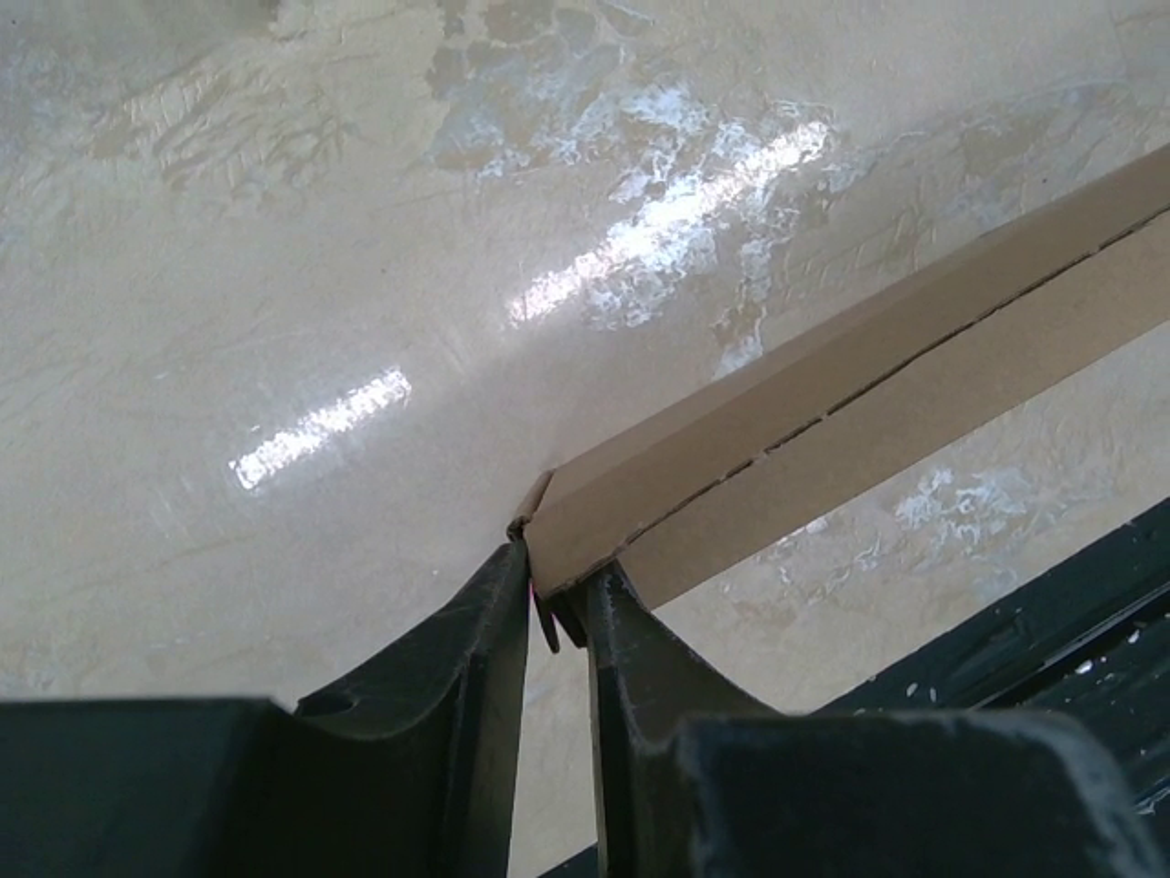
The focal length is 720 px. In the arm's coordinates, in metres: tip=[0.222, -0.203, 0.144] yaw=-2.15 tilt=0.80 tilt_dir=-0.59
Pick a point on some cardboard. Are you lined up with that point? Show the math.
Cardboard: pixel (733, 467)
Spot straight below the gripper: (557, 562)
Offset right in the picture ≈ 0.035 m
Offset up in the picture ≈ 0.021 m
Picture right, in the arm's axes = (cos(yaw), sin(yaw)) = (cos(-2.15), sin(-2.15)) = (-0.547, -0.837)
Picture up, in the arm's axes = (-sin(yaw), cos(yaw)) = (0.837, -0.547)
Move = offset right · picture right + offset up · picture up = 0.035 · (-0.547, -0.837) + 0.021 · (0.837, -0.547) = (-0.002, -0.041) m
Target = tip + move = (0.222, -0.203) + (-0.002, -0.041) = (0.220, -0.244) m
Length of the move = √((-0.002)² + (-0.041)²) = 0.041 m
Lined up (within 0.02 m)? 0.041 ≥ 0.02, so no
